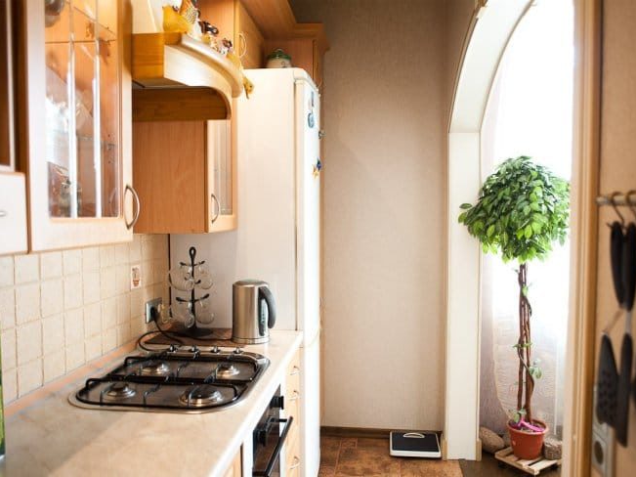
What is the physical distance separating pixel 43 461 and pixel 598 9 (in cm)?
147

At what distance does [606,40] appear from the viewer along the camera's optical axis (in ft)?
2.98

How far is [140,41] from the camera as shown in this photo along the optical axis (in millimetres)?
1423

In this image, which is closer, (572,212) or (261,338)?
(572,212)

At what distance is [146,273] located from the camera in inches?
88.7

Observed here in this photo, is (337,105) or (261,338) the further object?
(337,105)

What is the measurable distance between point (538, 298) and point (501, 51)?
155cm

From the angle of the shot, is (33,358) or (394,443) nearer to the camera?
(33,358)

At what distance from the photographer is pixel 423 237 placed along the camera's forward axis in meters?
3.46

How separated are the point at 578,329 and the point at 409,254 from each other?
2.50m

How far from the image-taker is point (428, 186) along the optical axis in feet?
11.3

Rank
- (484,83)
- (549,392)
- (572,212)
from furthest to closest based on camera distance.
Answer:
(549,392), (484,83), (572,212)

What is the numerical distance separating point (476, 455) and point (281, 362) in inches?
72.7

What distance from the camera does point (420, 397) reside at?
3.50m

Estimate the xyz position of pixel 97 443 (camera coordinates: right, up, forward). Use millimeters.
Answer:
(-534, -495, 1253)

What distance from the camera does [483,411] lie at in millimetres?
3378

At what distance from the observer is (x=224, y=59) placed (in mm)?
1609

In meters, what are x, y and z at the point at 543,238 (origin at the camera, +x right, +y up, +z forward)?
(1.21, 0.00, 2.73)

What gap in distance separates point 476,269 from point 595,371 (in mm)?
2196

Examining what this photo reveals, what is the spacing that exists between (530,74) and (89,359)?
2.87 metres

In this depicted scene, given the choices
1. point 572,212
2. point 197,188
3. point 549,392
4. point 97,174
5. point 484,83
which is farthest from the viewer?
point 549,392

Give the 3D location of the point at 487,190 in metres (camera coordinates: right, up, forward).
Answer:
(0.97, 0.28, 2.91)

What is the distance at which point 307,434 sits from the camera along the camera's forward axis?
2.49 meters
